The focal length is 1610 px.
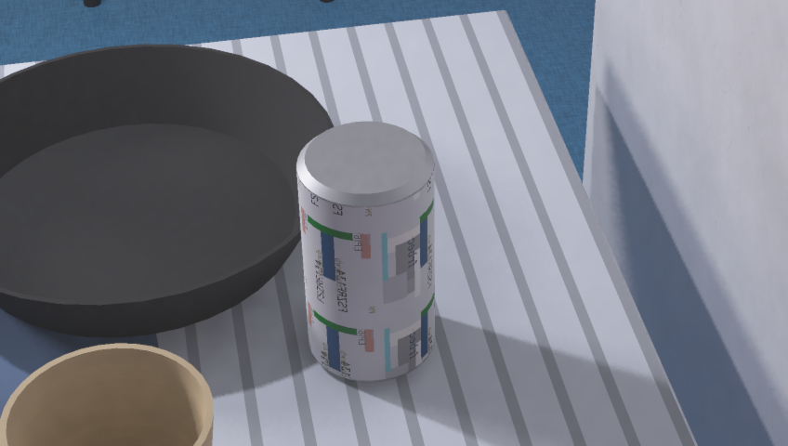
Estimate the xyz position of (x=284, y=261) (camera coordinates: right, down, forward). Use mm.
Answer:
(-60, 21, 884)

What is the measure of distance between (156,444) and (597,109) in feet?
1.763

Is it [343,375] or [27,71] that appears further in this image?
[27,71]

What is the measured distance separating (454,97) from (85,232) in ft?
0.831

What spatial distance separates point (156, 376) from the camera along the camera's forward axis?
27.25 inches

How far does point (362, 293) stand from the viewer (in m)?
0.779

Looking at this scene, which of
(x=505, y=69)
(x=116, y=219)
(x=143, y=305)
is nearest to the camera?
(x=143, y=305)

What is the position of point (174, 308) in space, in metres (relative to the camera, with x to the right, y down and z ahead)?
(-0.113, 0.044, 0.827)

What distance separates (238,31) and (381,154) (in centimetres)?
179.8

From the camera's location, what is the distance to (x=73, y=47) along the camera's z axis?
2.501 metres

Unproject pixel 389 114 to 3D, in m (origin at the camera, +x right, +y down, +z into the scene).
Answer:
(-0.003, -0.068, 1.005)

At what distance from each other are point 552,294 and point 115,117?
0.992ft

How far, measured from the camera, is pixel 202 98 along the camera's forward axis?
3.240 feet

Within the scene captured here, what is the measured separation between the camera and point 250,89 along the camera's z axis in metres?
0.973

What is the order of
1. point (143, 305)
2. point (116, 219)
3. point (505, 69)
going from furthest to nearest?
1. point (505, 69)
2. point (116, 219)
3. point (143, 305)

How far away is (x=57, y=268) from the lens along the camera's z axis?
889 millimetres

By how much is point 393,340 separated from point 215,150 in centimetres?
22.7

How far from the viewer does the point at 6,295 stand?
0.814 meters

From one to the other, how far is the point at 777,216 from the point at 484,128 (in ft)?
0.737

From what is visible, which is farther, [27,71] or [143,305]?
[27,71]

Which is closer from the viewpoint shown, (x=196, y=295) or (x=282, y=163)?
(x=196, y=295)

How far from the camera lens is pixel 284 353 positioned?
0.839m

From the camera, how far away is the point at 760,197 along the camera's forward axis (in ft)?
2.776
